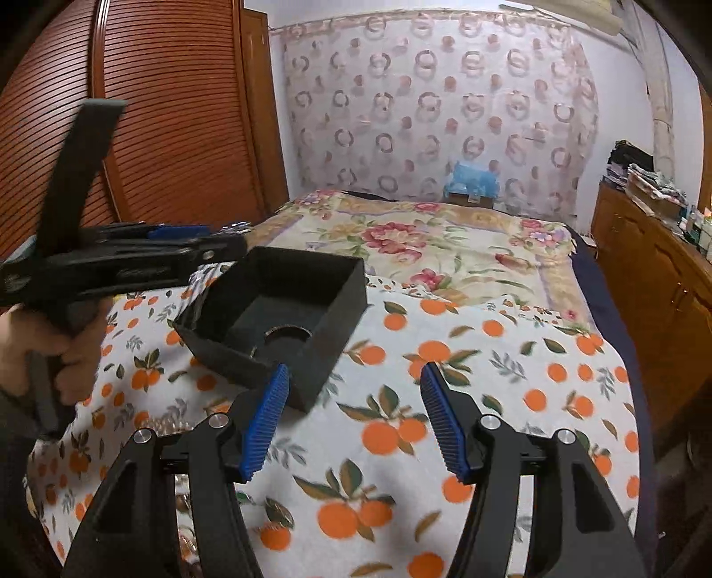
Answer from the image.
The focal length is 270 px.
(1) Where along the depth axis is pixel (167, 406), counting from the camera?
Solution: Approximately 19.4 cm.
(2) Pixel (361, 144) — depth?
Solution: Approximately 181.4 cm.
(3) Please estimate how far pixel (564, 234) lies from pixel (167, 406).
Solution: Approximately 139.9 cm.
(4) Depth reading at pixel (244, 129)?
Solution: Approximately 102.0 cm.
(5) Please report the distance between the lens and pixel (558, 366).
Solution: Approximately 19.0 cm.
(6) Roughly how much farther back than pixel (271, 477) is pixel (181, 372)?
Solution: Approximately 7.3 cm.
